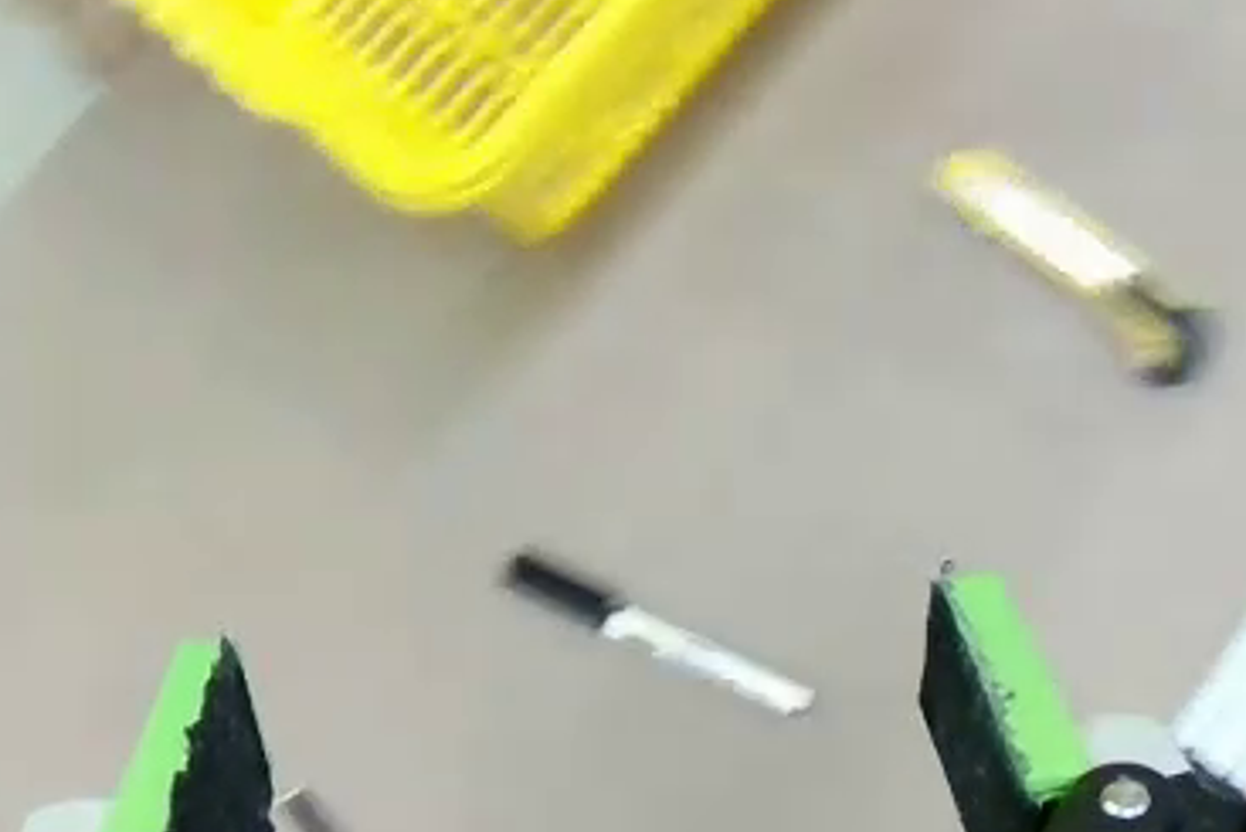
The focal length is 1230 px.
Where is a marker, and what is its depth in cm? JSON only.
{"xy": [534, 575], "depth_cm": 50.5}
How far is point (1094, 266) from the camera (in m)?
0.487
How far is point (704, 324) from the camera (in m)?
0.524
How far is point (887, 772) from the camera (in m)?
0.457
